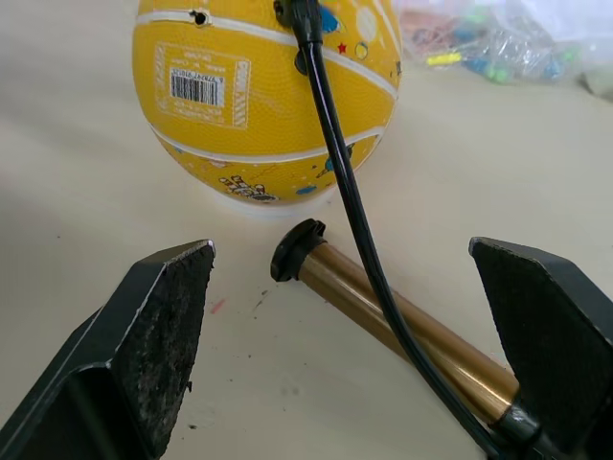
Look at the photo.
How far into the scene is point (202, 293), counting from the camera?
9 centimeters
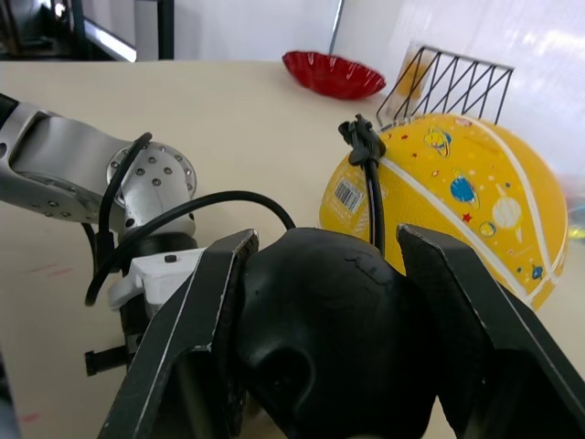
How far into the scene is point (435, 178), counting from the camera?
22 centimeters
